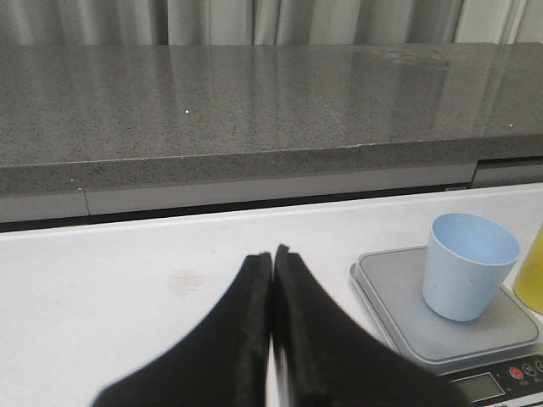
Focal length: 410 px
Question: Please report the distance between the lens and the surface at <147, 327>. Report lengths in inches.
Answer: 16.7 in

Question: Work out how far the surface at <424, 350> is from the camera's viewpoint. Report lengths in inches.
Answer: 14.5 in

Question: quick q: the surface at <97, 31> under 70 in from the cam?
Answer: Yep

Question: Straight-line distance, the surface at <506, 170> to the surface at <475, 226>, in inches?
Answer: 14.1 in

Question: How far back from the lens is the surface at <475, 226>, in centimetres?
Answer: 39.6 cm

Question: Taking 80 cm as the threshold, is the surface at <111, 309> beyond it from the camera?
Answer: Nope

